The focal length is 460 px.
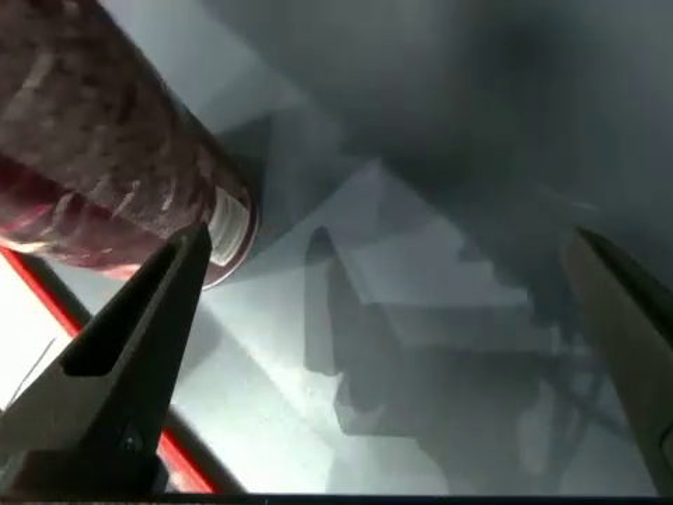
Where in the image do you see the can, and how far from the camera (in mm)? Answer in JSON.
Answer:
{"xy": [77, 167], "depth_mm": 106}

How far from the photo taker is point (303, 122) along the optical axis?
22.6 cm

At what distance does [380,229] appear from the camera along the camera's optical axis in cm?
20.9

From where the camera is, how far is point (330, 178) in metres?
0.218

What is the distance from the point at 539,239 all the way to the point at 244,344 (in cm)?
14.0

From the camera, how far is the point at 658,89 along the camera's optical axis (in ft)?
0.691

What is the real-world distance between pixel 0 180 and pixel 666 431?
136 mm

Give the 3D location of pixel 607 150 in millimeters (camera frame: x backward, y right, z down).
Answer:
(-207, 127, -48)

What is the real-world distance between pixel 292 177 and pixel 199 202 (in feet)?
0.235

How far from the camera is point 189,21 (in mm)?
243

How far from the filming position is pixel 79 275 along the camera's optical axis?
220 millimetres

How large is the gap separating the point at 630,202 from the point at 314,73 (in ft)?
0.532

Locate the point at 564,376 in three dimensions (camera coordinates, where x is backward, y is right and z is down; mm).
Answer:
(-187, 96, 52)

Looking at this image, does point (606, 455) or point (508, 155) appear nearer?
point (606, 455)

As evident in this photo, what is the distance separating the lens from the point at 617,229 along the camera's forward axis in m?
0.199

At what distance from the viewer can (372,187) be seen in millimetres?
214

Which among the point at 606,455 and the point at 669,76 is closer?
the point at 606,455
